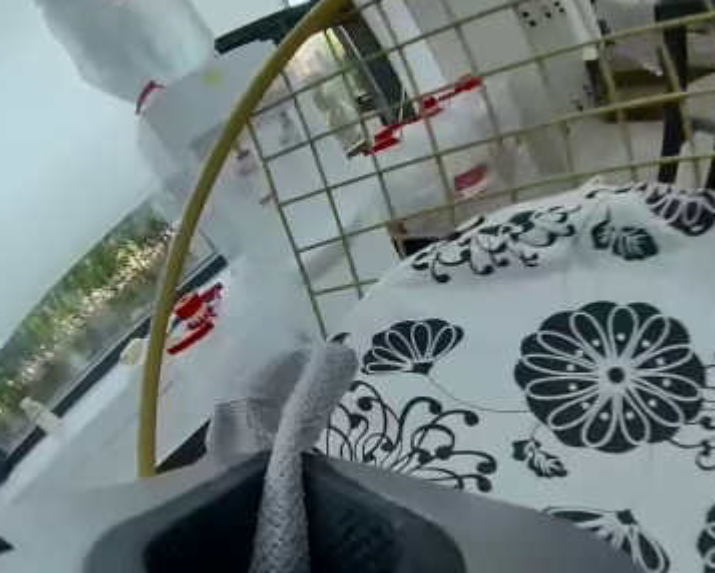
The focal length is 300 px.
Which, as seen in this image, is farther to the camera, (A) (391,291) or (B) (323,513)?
(A) (391,291)

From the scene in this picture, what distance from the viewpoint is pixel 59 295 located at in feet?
2.617

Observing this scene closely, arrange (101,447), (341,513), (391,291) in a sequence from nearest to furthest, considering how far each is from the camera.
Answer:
(341,513) < (391,291) < (101,447)

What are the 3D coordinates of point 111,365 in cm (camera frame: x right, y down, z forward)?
(-95.8, 31.0, 91.9)

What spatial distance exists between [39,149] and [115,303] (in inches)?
26.18

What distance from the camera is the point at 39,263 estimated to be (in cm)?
71.7

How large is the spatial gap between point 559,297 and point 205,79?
22.81 inches

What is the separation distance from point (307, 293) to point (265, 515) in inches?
21.49

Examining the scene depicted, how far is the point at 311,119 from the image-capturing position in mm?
572

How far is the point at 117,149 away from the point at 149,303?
630 mm

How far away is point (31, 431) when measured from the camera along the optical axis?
673mm

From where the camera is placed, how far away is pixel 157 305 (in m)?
0.198

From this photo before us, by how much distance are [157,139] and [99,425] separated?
2.842 ft

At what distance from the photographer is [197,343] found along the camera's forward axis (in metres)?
0.500

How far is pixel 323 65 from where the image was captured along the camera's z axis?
1346 mm

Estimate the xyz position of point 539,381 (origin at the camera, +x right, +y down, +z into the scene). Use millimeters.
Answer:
(109, 53, 168)

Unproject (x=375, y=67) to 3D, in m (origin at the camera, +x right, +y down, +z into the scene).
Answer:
(0.137, -1.128, 1.418)

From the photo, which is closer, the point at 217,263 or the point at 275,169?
the point at 275,169

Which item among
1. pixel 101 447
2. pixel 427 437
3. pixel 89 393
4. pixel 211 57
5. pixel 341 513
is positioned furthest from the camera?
pixel 89 393

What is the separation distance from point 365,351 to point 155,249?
45.59 inches

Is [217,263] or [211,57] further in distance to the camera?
[217,263]

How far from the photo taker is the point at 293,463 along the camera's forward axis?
8.8cm

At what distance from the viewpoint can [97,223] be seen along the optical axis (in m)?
0.847
